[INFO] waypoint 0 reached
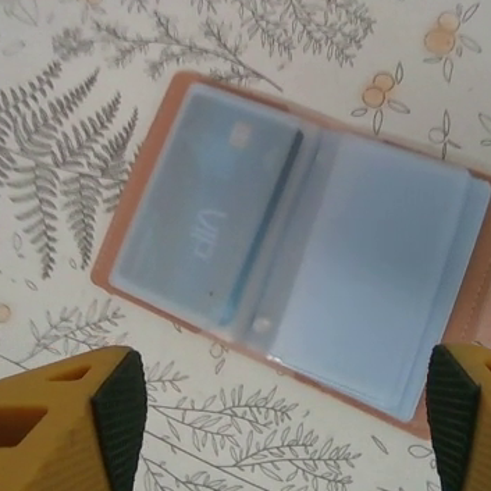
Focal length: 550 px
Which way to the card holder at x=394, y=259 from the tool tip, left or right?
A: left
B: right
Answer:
B
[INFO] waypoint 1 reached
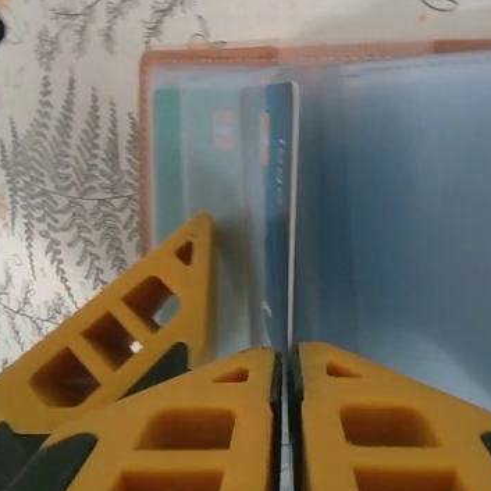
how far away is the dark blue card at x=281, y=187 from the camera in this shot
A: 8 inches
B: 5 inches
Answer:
B
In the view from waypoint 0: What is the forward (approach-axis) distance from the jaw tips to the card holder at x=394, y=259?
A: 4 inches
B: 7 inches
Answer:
A
